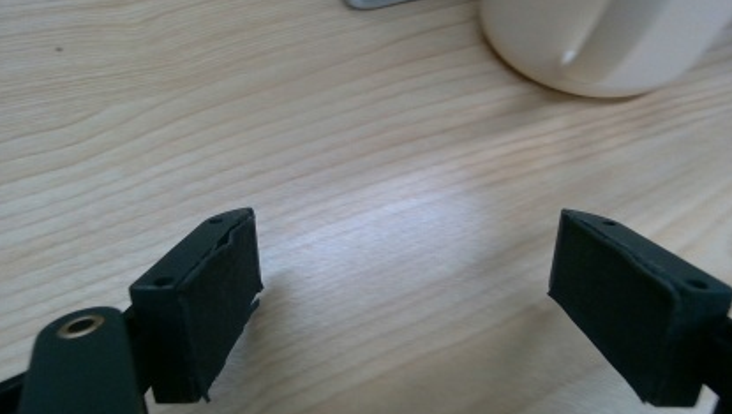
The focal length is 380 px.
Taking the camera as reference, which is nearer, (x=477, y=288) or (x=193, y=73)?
(x=477, y=288)

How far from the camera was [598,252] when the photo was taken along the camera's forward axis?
0.076 meters

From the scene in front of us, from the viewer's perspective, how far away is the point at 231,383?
0.306 ft

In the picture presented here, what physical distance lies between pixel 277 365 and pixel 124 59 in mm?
135

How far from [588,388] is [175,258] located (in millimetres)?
100

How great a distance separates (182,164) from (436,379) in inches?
4.00

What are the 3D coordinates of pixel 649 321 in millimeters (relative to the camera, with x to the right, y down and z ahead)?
(48, 19, 64)

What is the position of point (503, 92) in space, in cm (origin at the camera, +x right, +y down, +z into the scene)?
(5.3, -4.4, 14.6)

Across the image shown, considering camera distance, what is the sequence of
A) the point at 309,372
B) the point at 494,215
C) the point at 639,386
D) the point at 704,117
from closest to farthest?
the point at 639,386
the point at 309,372
the point at 494,215
the point at 704,117

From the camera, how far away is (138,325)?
0.202 feet

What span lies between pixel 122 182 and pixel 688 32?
185mm

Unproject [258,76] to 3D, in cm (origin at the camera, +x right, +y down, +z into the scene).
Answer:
(-4.2, -5.1, 14.7)

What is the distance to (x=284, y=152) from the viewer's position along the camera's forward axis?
5.08 inches

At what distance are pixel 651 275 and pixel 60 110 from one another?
18.0cm

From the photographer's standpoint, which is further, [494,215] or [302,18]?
[302,18]

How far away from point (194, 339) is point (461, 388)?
65 mm

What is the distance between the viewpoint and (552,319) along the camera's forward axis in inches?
4.05

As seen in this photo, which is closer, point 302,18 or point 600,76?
point 600,76

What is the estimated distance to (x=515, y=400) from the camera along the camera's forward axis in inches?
3.66

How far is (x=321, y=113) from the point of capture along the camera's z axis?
13.8cm

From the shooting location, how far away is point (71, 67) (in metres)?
0.147

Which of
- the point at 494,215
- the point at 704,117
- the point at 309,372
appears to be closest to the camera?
the point at 309,372

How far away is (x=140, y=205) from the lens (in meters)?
0.118
